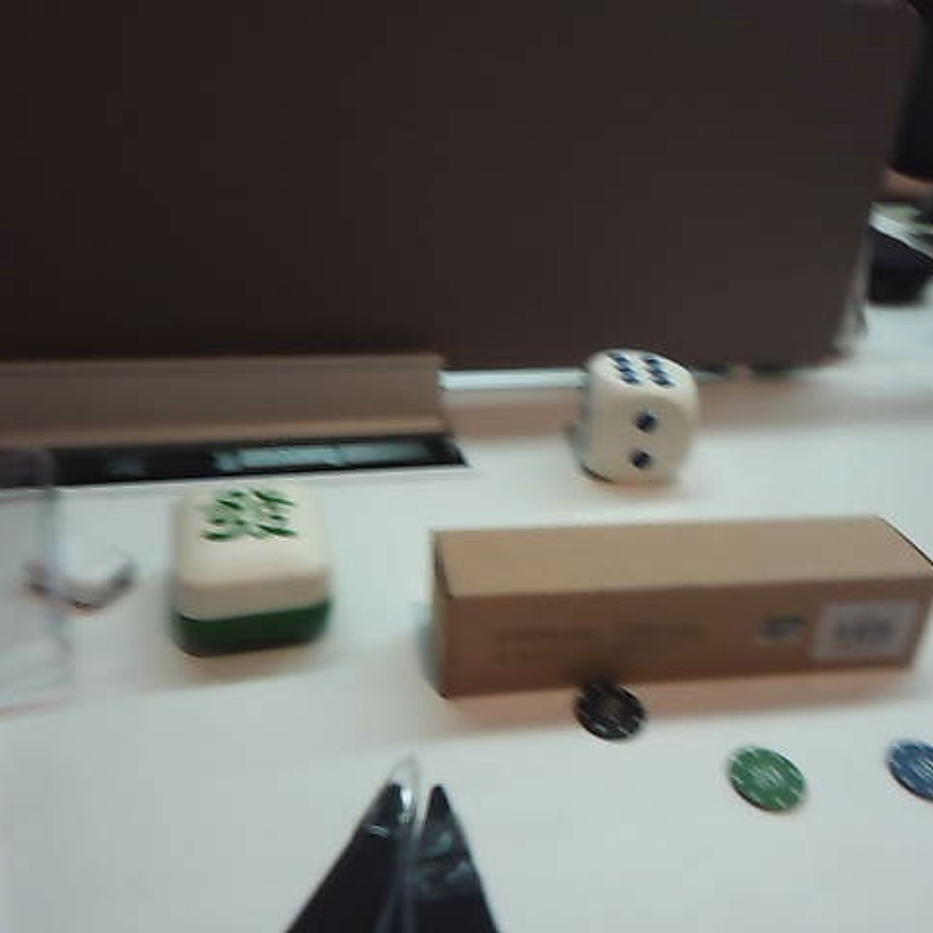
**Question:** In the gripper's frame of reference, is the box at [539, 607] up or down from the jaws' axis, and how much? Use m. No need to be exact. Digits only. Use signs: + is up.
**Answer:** -0.21

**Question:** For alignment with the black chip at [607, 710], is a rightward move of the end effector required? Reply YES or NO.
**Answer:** YES.

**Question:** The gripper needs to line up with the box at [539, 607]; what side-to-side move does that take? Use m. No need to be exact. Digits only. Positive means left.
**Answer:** -0.03

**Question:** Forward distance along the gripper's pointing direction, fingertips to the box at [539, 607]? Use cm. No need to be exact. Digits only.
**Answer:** 31

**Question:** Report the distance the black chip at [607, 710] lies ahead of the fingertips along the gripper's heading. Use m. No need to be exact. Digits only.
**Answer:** 0.29

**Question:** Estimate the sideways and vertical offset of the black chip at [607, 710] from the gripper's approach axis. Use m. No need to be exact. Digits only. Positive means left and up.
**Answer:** [-0.07, -0.27]

